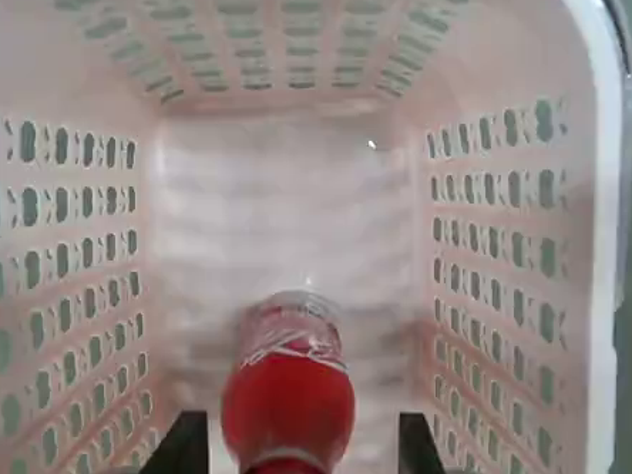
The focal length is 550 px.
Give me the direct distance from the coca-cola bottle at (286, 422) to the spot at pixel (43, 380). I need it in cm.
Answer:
~9.0 centimetres
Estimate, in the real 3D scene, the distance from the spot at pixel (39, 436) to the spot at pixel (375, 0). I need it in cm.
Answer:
~18.5 centimetres
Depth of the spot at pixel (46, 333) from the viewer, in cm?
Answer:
~20.0 centimetres
